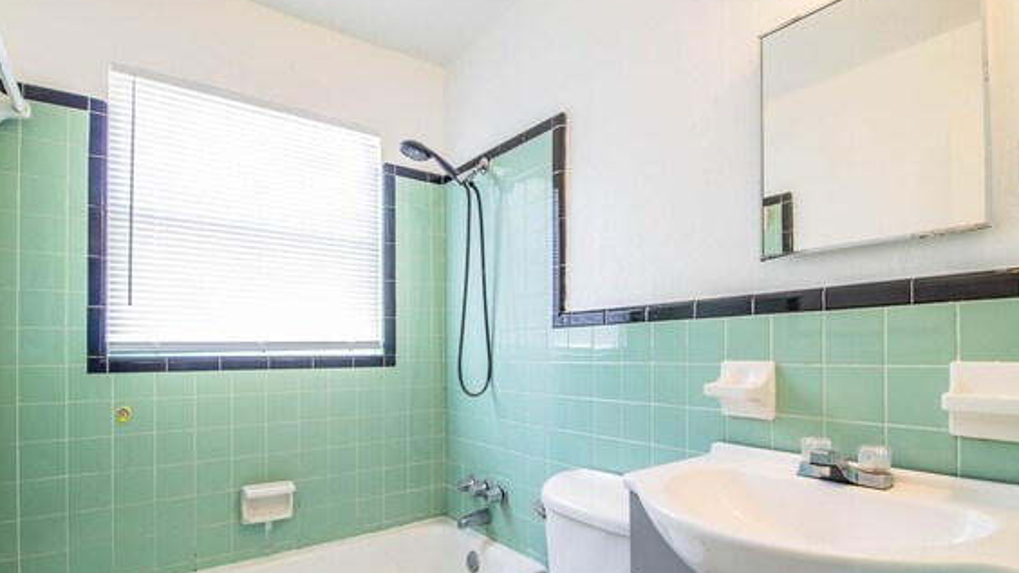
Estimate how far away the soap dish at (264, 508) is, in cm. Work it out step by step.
Edges: (240, 505), (294, 505)
Actual size ≈ 20.4 cm
Apparent size = 294 - 240 = 54 px
Focal length ≈ 510 px
Distance = focal length × actual size / apparent size = 510 × 20.4 / 54 = 192.7 cm
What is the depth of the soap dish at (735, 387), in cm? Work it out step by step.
Edges: (703, 390), (776, 390)
Actual size ≈ 17.4 cm
Apparent size = 776 - 703 = 73 px
Distance = focal length × actual size / apparent size = 510 × 17.4 / 73 = 121.6 cm
